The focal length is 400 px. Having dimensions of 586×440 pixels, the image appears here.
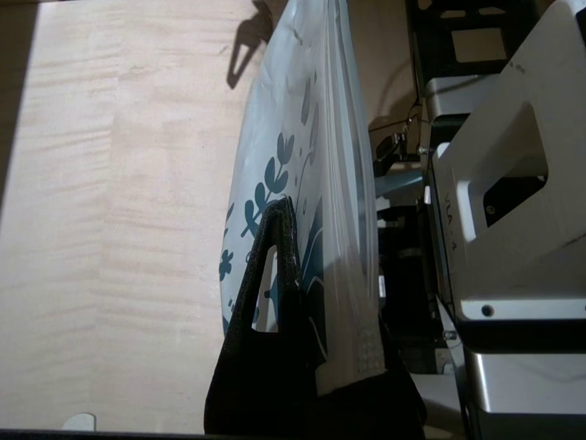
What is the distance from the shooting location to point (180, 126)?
1.011 feet

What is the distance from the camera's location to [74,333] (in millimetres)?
253

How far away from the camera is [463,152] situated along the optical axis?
15.64 inches

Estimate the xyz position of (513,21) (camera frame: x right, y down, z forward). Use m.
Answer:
(0.281, -0.256, 0.533)

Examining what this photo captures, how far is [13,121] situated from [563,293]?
0.506 m

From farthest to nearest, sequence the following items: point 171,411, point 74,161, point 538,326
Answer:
point 538,326, point 74,161, point 171,411

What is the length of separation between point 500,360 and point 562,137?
232 mm

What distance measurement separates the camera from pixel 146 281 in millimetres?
267

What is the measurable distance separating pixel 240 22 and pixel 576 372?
440 millimetres

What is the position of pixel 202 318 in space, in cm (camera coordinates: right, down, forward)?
(-6.1, 6.6, 26.0)

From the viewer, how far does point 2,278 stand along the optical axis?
26.3cm

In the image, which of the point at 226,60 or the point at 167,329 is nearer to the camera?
the point at 167,329

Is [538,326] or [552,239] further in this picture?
[538,326]

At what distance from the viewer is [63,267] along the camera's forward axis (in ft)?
0.877

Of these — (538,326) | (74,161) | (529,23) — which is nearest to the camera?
(74,161)

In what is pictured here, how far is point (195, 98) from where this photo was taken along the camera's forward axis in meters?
0.317

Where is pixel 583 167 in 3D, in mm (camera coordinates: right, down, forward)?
(158, -29, 229)

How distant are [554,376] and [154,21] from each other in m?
0.486

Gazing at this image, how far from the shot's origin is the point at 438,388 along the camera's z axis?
73.5 centimetres

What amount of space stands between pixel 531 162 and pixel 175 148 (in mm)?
318

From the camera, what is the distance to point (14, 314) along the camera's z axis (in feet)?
0.837

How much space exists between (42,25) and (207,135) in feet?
0.645

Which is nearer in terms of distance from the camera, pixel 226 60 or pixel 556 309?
pixel 226 60
